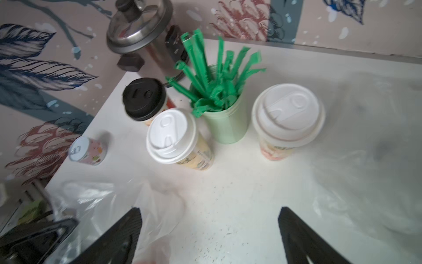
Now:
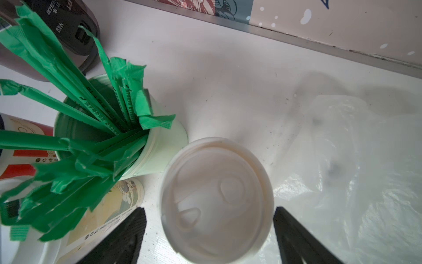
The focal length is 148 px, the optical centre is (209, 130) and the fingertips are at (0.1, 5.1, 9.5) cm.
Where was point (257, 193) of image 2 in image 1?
[315, 103]
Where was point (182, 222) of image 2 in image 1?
[270, 116]
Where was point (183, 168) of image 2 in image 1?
[269, 94]
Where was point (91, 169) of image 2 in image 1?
[226, 81]
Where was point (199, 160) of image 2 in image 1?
[278, 90]
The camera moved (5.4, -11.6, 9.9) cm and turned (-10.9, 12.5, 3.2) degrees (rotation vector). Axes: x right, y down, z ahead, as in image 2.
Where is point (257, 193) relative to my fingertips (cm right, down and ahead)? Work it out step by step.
Match in image 1: (315, 103)
Lens distortion: small
Without the rotation = (315, 103) rotated by (10.9, -12.5, -3.2) degrees = (274, 73)
Parallax in y = 73 - 193 = -120 px
Pixels from centre = 73 - 130 = -57 px
Depth = (focal length × move down - pixels from centre × move ahead) / parallax = (148 × (-11.6) - (-57) × 9.9) / (-120) = (-1716.8 - (-564.3)) / (-120) = -1152.5 / (-120) = 9.6 cm
Right of the camera ≈ 3.1 cm
Down from the camera ≈ 3.8 cm
From the fingertips = (right, down, depth) - fingertips = (3.1, 3.8, 9.6) - (0.1, 5.1, 9.5) = (3.0, -1.3, 0.1) cm
Is that point where the fingertips would close? maybe
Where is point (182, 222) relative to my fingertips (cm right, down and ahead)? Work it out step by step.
Match in image 1: (270, 116)
Lens distortion: small
Without the rotation = (270, 116) rotated by (10.9, -12.5, -3.2) degrees = (235, 86)
Parallax in y = 86 - 222 = -136 px
Pixels from centre = 86 - 130 = -44 px
Depth = (focal length × move down - pixels from centre × move ahead) / parallax = (148 × (-11.6) - (-44) × 9.9) / (-136) = (-1716.8 - (-435.6)) / (-136) = -1281.2 / (-136) = 9.4 cm
Right of the camera ≈ -1.7 cm
Down from the camera ≈ 5.4 cm
From the fingertips = (right, down, depth) - fingertips = (-1.7, 5.4, 9.4) - (0.1, 5.1, 9.5) = (-1.8, 0.3, -0.1) cm
Is that point where the fingertips would close? yes
